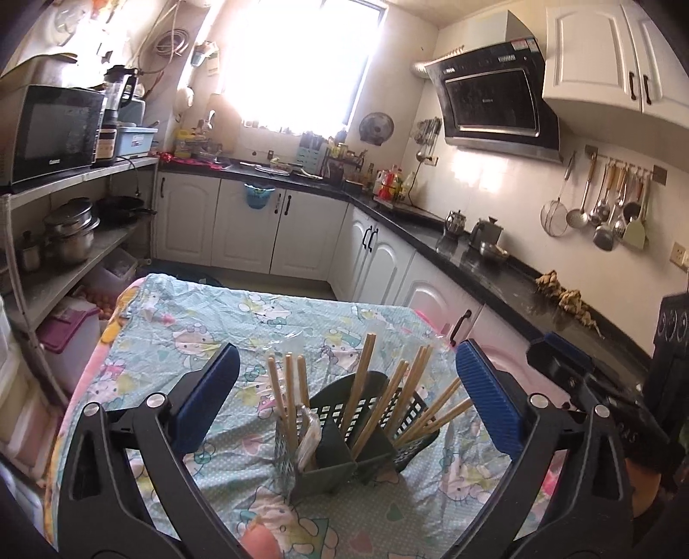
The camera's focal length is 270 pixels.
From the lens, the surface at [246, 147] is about 1.80 m away.
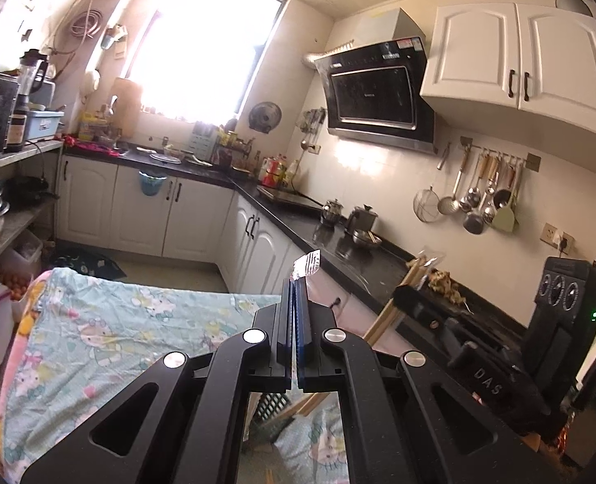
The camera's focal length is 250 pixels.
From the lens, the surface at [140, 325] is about 0.46 m away.
